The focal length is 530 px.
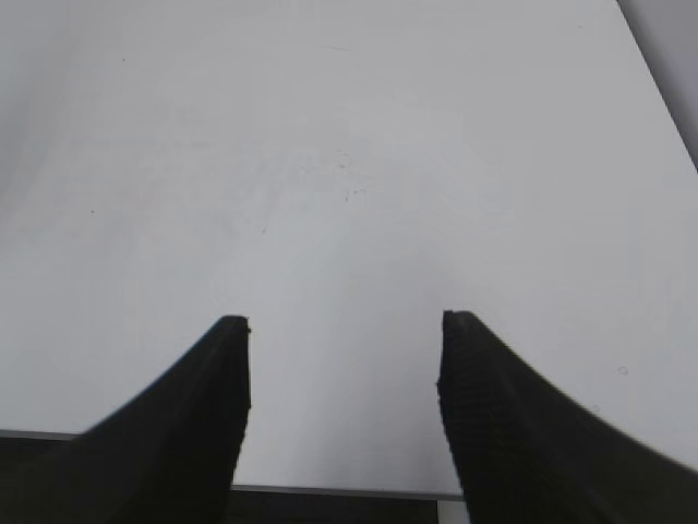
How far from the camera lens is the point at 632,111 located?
1.789 feet

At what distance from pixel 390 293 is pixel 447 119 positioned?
0.214m

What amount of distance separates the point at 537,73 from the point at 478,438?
1.840ft

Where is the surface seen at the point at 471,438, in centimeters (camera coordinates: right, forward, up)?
(2.2, 9.9, -3.6)

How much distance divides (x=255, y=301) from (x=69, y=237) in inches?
6.80

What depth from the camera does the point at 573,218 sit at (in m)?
0.461

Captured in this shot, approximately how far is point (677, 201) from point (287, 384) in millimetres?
371

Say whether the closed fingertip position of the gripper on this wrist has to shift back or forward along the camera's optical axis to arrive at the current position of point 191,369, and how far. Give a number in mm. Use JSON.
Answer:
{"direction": "back", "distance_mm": 29}

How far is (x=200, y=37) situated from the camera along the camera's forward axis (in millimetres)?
613

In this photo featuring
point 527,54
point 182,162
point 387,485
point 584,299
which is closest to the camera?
point 387,485

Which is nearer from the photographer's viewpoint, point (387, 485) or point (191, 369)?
point (191, 369)

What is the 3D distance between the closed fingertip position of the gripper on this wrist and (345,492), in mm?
246

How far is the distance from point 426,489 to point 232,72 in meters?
0.449

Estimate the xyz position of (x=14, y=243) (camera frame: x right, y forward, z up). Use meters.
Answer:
(-0.273, 0.438, -0.002)

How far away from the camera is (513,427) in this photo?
0.078 meters

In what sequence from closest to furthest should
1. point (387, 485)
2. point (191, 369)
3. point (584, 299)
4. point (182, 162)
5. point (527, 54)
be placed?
point (191, 369)
point (387, 485)
point (584, 299)
point (182, 162)
point (527, 54)

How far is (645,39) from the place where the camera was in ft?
2.073

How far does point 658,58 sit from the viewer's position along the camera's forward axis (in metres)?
0.609

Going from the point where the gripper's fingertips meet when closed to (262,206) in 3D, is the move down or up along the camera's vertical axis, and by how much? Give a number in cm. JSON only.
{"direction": "up", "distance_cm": 5.6}

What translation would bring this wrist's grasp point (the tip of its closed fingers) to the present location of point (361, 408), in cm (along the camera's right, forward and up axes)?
(0.8, 23.9, -8.7)

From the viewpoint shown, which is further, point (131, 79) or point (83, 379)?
point (131, 79)

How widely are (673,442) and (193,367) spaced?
14.38 inches

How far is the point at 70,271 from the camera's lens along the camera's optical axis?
0.427m

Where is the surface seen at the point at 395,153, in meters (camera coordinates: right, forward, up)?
(0.042, 0.508, 0.084)

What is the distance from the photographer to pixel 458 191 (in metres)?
0.479

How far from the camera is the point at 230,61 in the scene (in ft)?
1.928

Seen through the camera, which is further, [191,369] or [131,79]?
[131,79]
